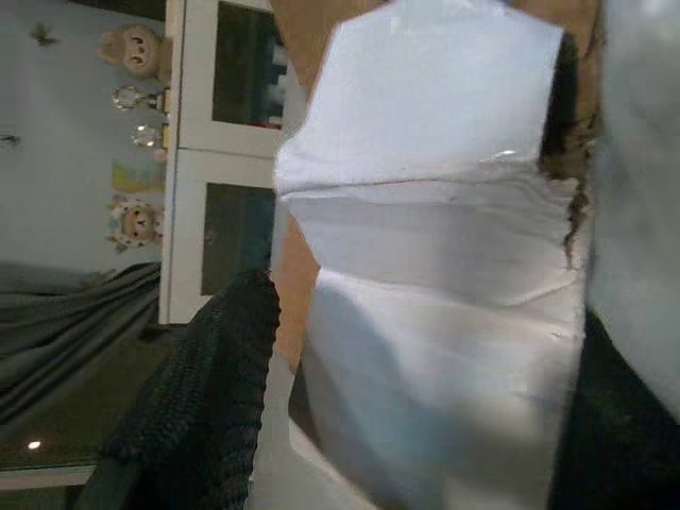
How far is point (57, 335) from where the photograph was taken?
3.321ft

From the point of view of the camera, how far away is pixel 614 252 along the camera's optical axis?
6.2cm

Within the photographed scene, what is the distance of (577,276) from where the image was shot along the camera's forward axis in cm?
6.6

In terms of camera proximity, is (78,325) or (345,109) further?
(78,325)

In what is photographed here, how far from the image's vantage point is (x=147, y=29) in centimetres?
97.4

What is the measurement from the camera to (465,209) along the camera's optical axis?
71mm

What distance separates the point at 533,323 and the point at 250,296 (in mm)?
57

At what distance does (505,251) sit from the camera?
0.070m

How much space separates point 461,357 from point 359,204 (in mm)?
34

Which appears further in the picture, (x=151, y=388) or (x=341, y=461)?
(x=341, y=461)

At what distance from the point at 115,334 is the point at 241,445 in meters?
1.106

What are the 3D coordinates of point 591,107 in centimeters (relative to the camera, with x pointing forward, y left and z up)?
(6.6, -3.8, 2.3)

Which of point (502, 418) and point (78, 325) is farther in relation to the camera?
point (78, 325)

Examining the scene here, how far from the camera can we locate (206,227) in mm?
896

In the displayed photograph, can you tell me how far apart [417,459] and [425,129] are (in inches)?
2.37

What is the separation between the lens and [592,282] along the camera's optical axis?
65mm

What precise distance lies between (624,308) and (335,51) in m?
0.082

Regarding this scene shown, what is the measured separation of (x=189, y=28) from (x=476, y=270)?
95.4cm

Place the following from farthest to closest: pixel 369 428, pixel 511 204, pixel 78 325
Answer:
pixel 78 325
pixel 369 428
pixel 511 204

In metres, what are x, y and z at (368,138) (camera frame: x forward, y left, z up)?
(0.083, -0.005, 0.022)

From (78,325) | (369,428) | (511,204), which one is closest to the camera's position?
(511,204)

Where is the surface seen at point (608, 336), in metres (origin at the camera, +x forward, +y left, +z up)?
(0.066, -0.041, -0.013)

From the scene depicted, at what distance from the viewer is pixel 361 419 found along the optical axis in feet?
0.288
